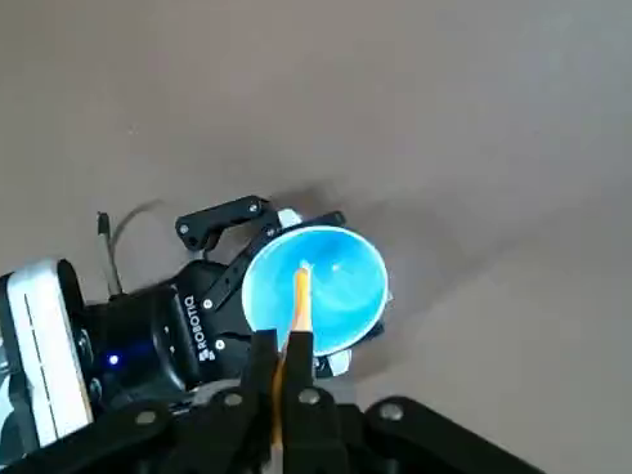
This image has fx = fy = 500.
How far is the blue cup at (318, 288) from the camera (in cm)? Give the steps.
True size ~ 7.9 cm
Opposite edges: (247, 271), (384, 305)
Apparent size = sqrt((384 - 247)**2 + (305 - 271)**2) = 141 px
Depth = focal length * true size / apparent size = 500 * 7.9 / 141 = 28.0 cm
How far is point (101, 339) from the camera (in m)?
0.292
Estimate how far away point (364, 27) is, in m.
0.358
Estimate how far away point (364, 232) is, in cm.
35.0
